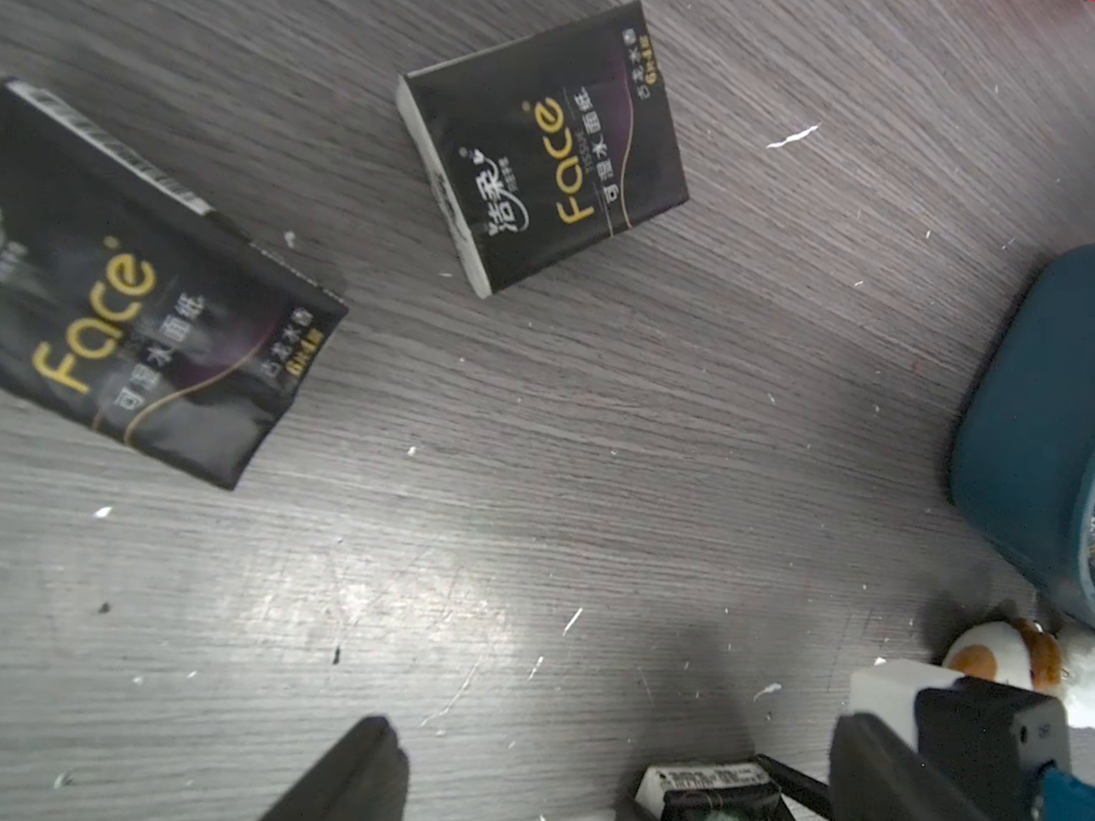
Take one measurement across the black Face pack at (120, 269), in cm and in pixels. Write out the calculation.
Physical size: about 4.5 cm
Edge pixels: (36, 401), (177, 183)
Size in the image = sqrt((177 - 36)^2 + (401 - 183)^2) = 260 px
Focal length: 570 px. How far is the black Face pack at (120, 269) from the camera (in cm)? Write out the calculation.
Depth = focal length * physical size / size in the image = 570 * 4.5 / 260 = 9.9 cm
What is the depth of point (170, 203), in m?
0.11
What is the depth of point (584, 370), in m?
0.18
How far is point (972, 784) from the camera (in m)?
0.17
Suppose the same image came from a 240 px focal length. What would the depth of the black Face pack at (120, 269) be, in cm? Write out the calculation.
Depth = focal length * physical size / size in the image = 240 * 4.5 / 260 = 4.2 cm
